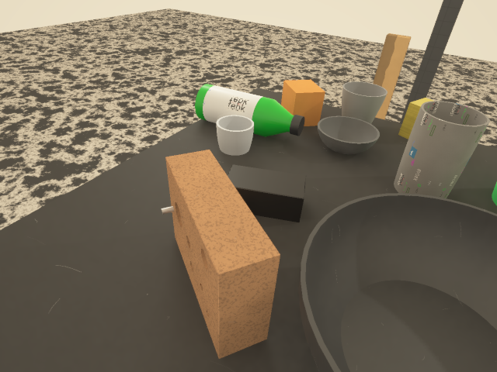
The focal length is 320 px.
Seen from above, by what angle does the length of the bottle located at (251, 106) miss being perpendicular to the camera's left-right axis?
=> 65°
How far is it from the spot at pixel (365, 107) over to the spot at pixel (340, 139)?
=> 6.5 cm
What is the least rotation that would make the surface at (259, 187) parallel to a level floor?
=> 2°
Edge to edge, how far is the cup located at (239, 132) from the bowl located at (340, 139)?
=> 9.7 cm
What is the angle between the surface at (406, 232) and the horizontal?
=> 63°
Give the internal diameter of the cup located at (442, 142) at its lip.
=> 6.4 cm
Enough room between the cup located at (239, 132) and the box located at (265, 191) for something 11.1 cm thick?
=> no
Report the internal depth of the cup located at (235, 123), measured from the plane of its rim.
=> 3.8 cm
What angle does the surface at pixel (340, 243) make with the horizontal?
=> 63°
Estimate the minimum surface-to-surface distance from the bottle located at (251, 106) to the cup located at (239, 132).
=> 0.8 cm
